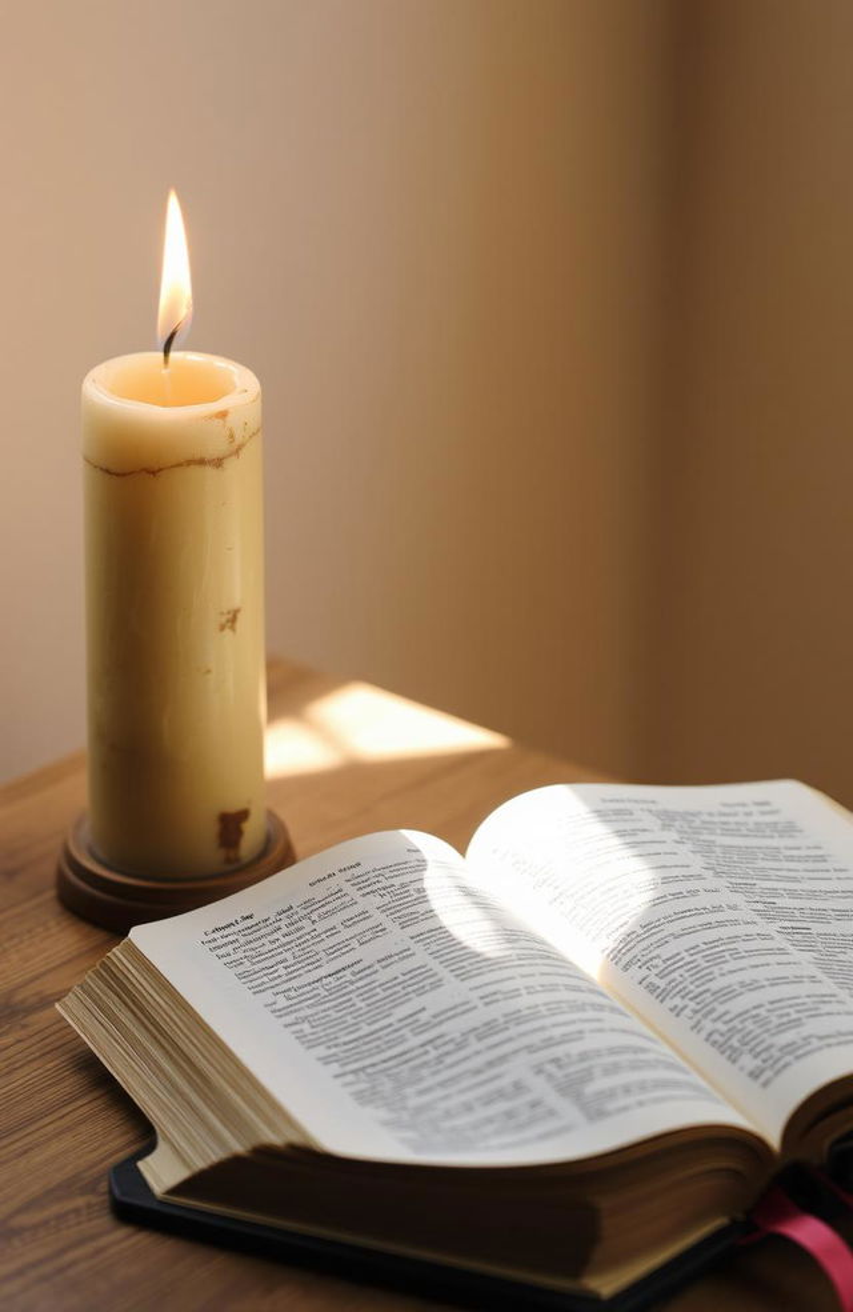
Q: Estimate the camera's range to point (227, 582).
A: 31.0 in
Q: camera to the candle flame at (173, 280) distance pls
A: 31.4 in
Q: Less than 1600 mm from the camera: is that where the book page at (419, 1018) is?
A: yes
